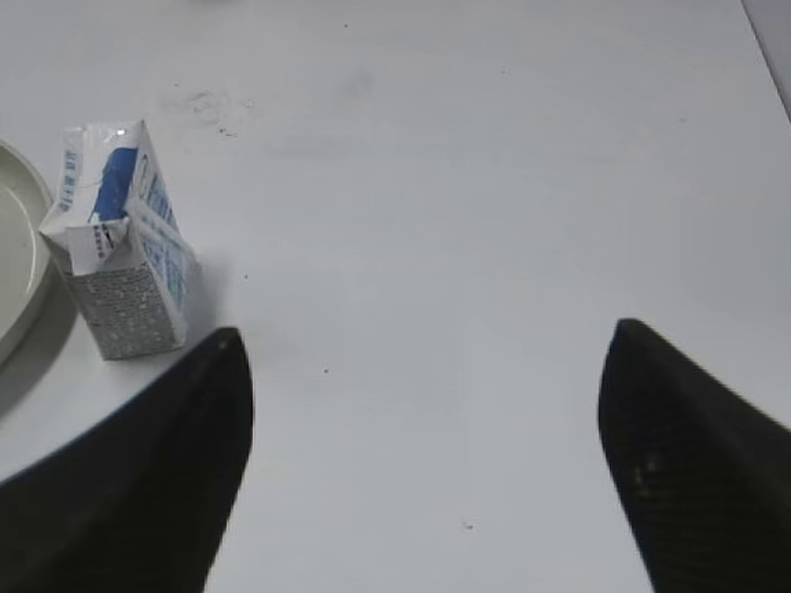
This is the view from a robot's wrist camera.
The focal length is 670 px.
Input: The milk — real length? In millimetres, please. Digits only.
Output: 119
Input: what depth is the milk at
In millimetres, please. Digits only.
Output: 290
